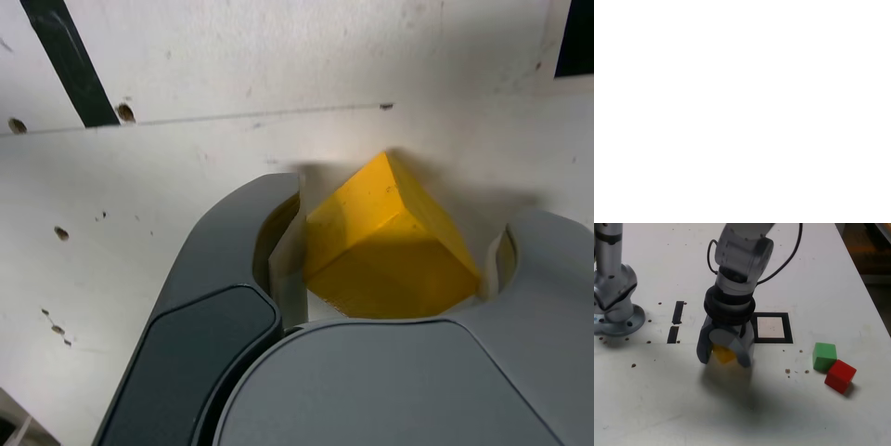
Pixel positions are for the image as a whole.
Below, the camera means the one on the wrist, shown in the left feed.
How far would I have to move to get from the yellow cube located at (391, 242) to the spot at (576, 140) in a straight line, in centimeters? 8 cm
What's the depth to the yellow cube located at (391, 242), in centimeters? 10 cm
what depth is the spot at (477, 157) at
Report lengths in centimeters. 13 cm
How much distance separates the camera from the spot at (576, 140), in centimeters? 12 cm
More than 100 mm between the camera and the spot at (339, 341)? no
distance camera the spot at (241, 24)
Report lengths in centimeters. 12 cm
